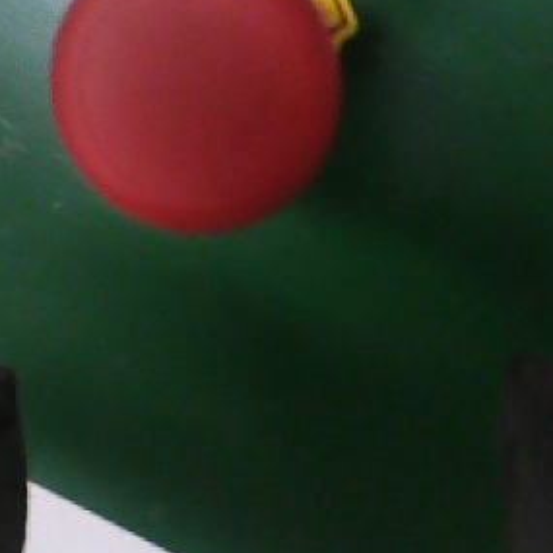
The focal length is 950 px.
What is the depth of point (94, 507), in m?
0.209
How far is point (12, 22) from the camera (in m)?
0.193
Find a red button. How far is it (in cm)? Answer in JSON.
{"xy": [196, 72], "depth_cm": 9.2}
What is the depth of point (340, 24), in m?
0.181
